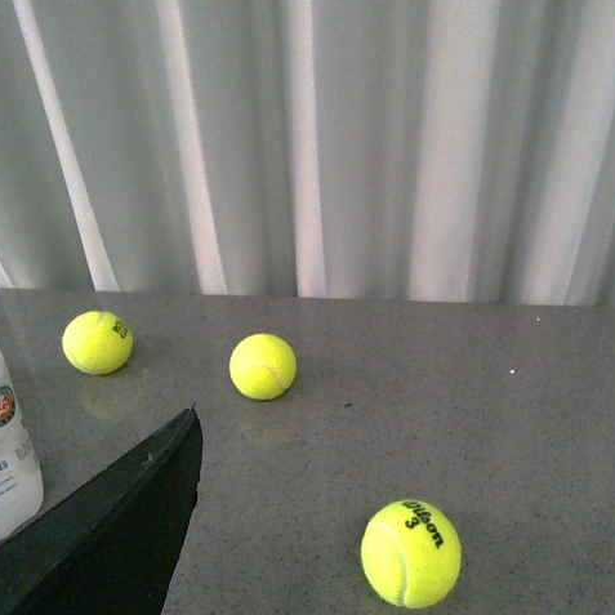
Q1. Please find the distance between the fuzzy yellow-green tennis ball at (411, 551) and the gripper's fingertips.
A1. 26 cm.

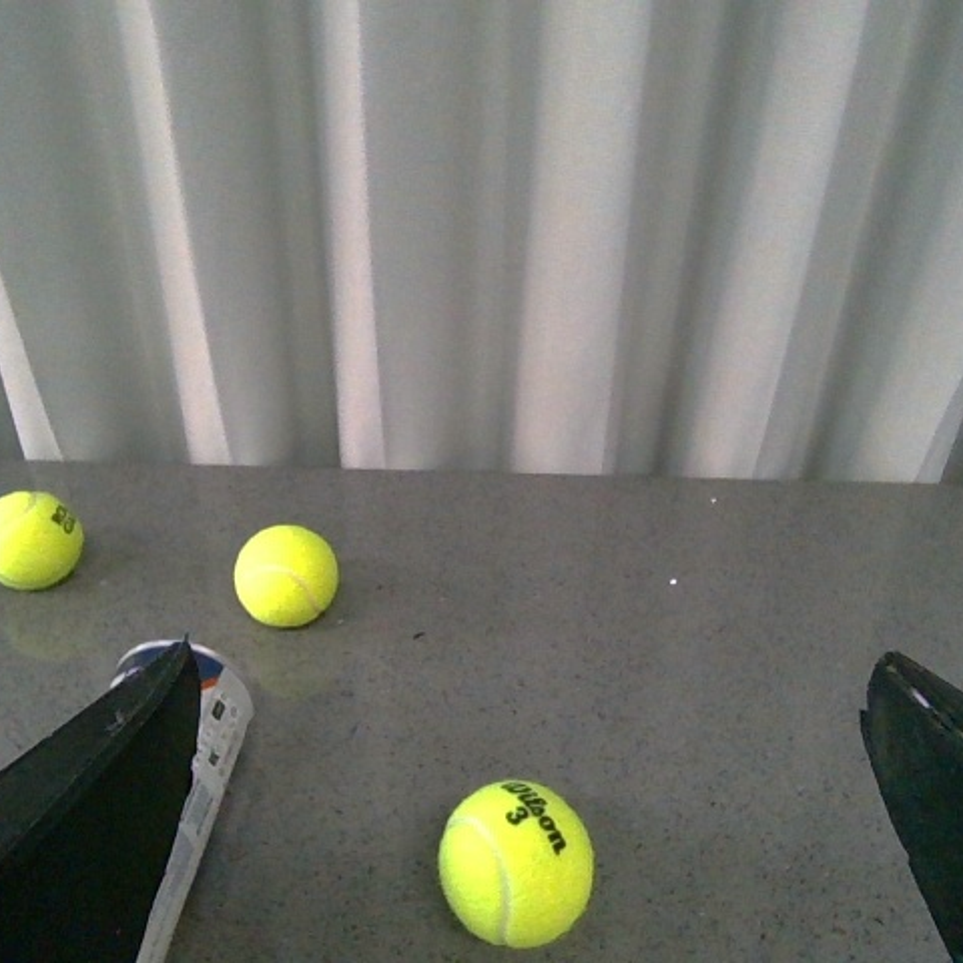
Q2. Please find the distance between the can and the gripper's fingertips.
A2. 36 cm.

